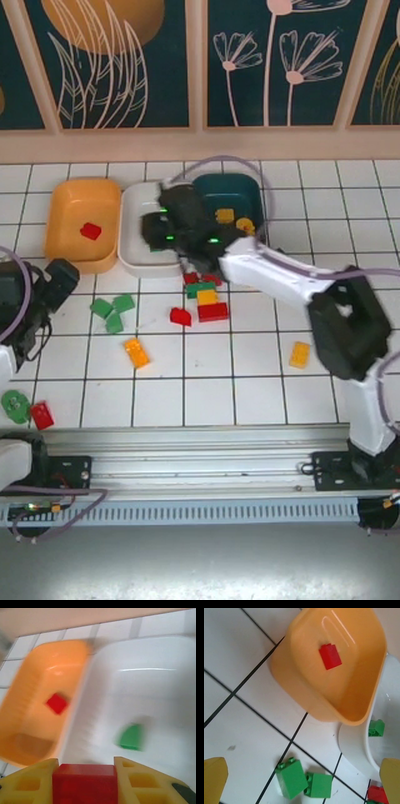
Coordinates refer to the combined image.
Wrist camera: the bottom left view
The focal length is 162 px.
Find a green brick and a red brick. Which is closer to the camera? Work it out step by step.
Green brick: at (131, 736), depth ≈ 21.5 cm
Red brick: at (85, 787), depth ≈ 6.6 cm
Depths: 6.6 < 21.5
Closer to the camera: red brick
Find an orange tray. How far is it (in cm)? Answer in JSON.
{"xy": [31, 689], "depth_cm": 36.7}
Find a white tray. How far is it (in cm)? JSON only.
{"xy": [179, 689], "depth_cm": 24.5}
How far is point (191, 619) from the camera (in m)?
0.293
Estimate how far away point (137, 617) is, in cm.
35.6
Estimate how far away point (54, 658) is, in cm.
36.3
